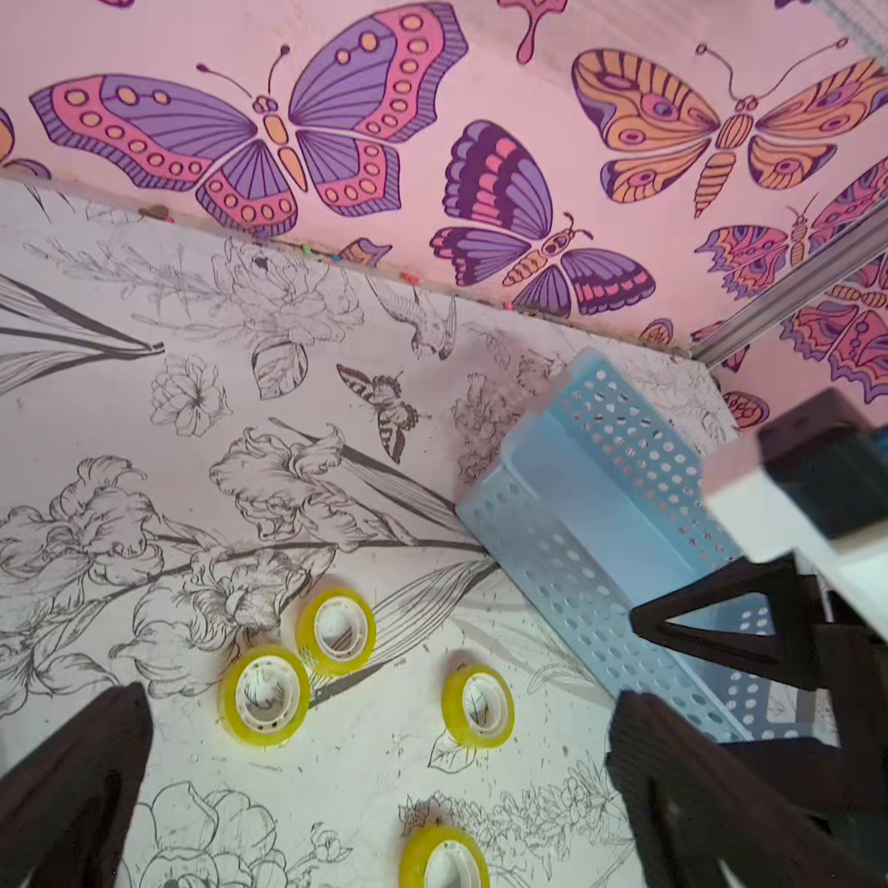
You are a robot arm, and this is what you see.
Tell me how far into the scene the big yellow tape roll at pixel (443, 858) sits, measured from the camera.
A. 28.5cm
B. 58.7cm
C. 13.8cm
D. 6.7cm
A
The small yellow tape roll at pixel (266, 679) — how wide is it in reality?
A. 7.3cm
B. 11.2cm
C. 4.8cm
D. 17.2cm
C
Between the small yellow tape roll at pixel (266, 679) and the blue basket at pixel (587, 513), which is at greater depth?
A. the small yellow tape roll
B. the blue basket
B
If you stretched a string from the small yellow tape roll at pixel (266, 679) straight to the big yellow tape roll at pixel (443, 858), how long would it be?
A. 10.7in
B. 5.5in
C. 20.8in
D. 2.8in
B
